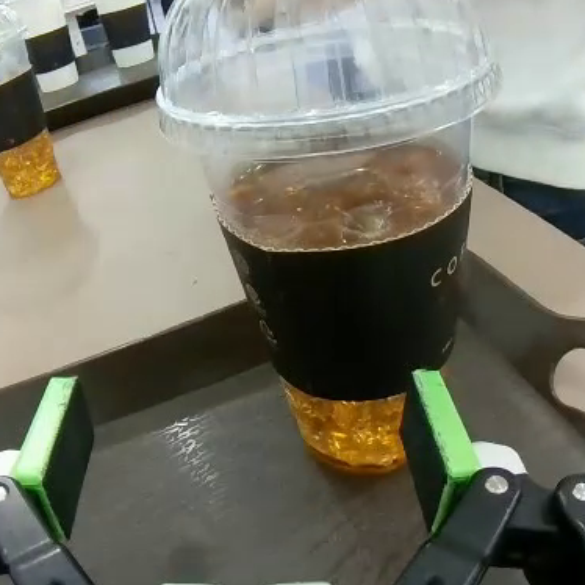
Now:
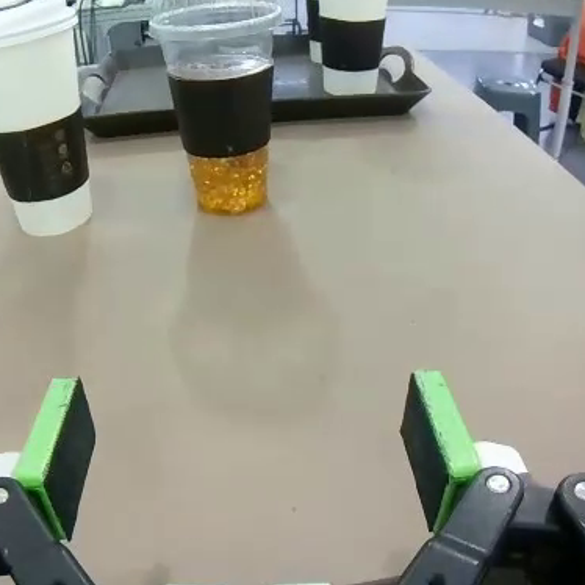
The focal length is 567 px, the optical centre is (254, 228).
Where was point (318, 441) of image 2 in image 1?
[71, 314]
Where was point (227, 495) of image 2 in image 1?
[7, 361]
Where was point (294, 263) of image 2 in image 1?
[73, 212]
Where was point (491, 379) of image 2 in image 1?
[209, 245]
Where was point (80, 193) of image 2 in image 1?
out of view
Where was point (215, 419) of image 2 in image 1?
[4, 320]
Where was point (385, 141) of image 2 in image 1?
hidden
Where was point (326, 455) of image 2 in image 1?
[75, 322]
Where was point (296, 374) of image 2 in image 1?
[62, 279]
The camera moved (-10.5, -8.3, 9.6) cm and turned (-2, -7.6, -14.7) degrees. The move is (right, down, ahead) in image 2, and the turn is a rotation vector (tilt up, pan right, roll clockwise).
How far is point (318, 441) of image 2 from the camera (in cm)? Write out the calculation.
Same point in image 1: (71, 314)
Lens distortion: too large to triangulate
Depth: about 25.0 cm
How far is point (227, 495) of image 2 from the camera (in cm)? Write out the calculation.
Same point in image 1: (7, 361)
Lens distortion: too large to triangulate
Depth: about 22.7 cm
